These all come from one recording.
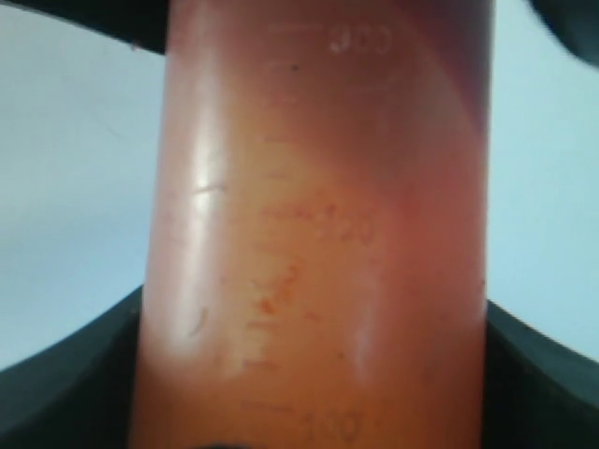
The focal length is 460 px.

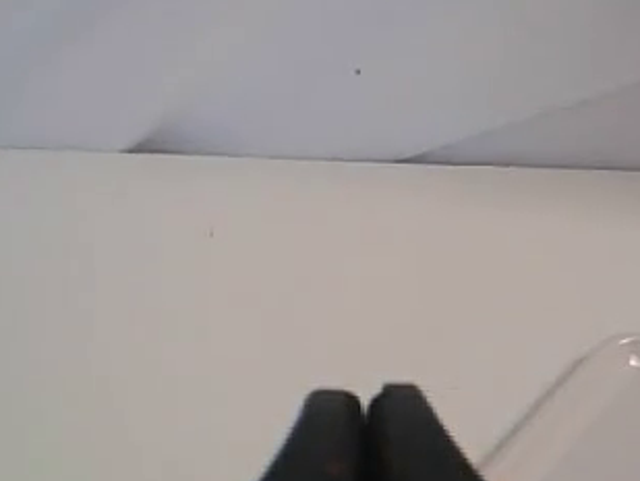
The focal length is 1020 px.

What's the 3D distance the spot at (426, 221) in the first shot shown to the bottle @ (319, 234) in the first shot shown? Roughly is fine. 2 centimetres.
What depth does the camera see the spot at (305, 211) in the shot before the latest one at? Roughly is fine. 7 centimetres.
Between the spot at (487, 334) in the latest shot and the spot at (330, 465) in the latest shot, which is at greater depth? The spot at (487, 334) in the latest shot.
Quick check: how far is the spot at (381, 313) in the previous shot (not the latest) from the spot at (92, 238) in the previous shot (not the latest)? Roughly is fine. 38 centimetres.
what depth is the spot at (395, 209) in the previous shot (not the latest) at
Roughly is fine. 7 centimetres.
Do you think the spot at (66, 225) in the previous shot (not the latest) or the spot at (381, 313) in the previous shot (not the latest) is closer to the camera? The spot at (381, 313) in the previous shot (not the latest).
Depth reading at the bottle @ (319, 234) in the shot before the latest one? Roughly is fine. 7 centimetres.
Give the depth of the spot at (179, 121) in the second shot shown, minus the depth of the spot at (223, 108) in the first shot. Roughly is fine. 68 centimetres.
